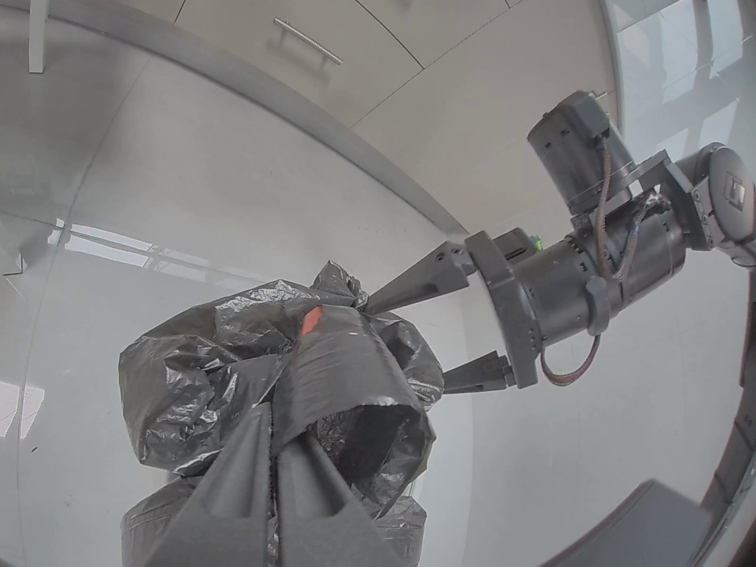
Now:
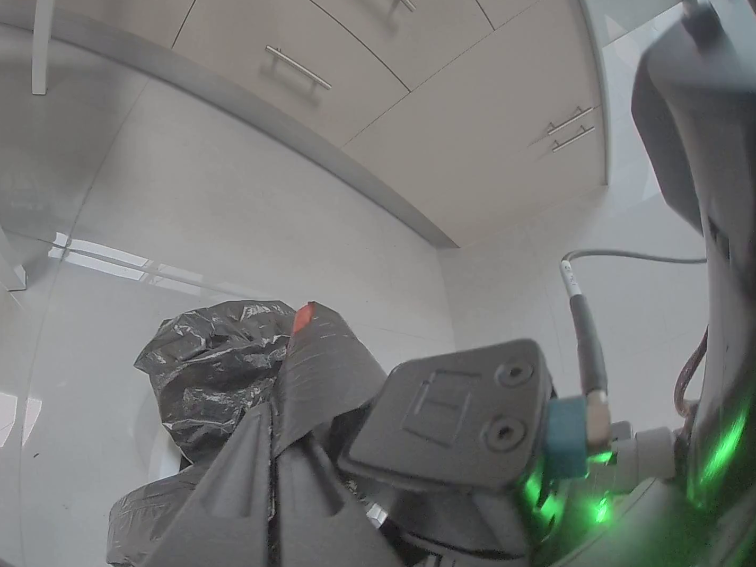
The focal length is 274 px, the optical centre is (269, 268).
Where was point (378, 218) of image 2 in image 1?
[387, 202]
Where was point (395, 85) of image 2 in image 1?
[408, 61]
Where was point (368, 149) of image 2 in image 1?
[379, 129]
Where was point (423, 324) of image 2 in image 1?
[432, 311]
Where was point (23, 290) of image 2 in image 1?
[19, 274]
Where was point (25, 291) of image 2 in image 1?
[21, 275]
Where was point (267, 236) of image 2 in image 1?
[275, 218]
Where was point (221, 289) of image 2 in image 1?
[229, 272]
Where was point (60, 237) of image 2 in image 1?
[59, 222]
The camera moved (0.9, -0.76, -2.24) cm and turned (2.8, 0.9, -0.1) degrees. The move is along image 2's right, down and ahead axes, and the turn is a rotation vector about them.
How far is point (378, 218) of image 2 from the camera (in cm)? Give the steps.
In image 1: (387, 202)
Lens distortion: too large to triangulate
Depth by eye ≈ 90.2 cm
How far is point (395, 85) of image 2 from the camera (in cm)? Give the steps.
In image 1: (408, 61)
Lens distortion: too large to triangulate
Depth by eye ≈ 47.9 cm
